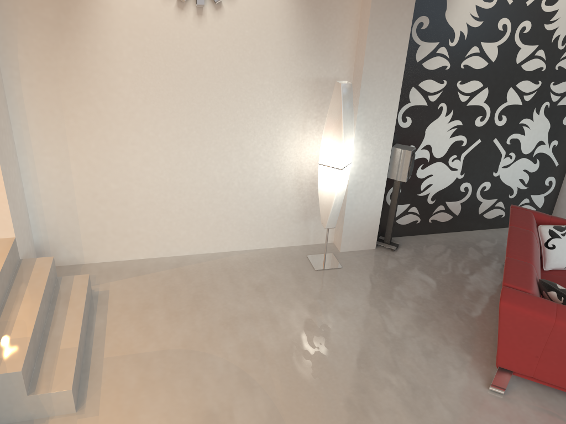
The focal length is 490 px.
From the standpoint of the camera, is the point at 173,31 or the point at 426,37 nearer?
the point at 173,31

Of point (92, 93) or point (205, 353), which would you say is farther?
point (92, 93)

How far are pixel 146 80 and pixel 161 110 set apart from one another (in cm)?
27

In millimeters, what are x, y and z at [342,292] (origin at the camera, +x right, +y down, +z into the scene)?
(544, 734, 4446)

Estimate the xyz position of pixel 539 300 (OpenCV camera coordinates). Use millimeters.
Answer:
(1706, 587, 3265)

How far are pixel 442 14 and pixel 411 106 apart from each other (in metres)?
0.86

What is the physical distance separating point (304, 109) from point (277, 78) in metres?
0.40

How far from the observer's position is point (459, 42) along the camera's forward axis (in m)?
4.62

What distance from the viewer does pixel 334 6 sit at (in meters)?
4.18

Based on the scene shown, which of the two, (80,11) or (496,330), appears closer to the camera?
(80,11)

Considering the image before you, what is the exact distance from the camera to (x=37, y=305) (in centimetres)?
342

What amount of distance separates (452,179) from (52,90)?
397cm

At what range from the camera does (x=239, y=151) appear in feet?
14.9

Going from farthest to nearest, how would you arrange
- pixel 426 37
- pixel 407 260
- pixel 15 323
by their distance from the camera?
1. pixel 407 260
2. pixel 426 37
3. pixel 15 323

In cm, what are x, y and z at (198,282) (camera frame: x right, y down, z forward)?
(-77, 65, 446)

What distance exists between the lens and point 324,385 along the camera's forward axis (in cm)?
343

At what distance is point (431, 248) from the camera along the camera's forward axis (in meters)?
5.28

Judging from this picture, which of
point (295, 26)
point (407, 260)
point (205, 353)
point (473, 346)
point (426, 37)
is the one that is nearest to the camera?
point (205, 353)

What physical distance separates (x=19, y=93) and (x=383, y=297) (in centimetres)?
348

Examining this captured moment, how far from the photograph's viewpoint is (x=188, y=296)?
4.27 meters

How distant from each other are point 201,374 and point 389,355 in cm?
142

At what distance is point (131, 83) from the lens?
13.2ft

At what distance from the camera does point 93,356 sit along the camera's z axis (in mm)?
3555
